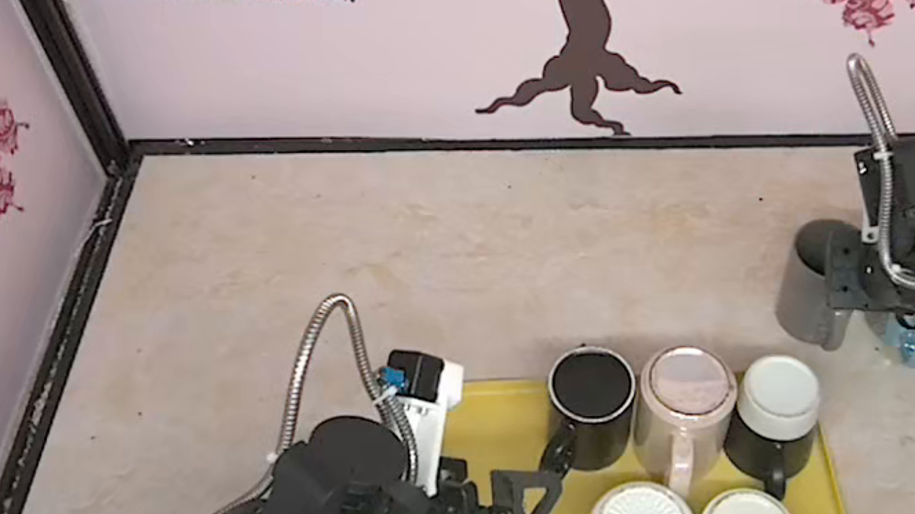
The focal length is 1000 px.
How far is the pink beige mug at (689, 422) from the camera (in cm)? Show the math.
Opposite edges: (689, 343), (689, 500)
Physical span ≈ 13.8 cm
Span in the image = 500 - 343 = 157 px
Distance = focal length · physical span / span in the image = 1000 · 13.8 / 157 = 87.9 cm
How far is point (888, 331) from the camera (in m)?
1.034
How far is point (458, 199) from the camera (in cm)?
118.9
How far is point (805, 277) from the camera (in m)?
0.975
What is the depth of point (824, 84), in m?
1.224
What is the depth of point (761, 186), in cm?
119.5
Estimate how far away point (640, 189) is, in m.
1.190
